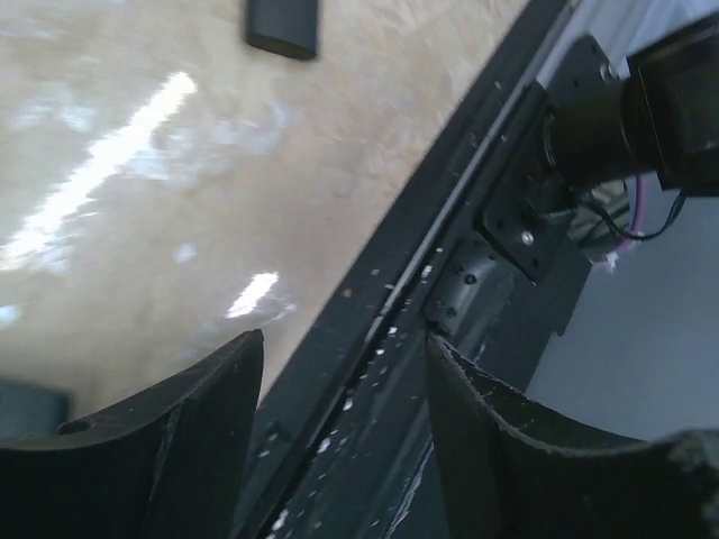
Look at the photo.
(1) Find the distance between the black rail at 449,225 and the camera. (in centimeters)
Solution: 27.5
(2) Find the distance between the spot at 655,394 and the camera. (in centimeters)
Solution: 37.2
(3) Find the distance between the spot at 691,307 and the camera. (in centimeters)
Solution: 40.7
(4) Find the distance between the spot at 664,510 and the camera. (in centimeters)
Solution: 3.8
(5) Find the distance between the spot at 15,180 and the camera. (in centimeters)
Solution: 16.9
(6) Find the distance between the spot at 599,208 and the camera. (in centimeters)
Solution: 32.4
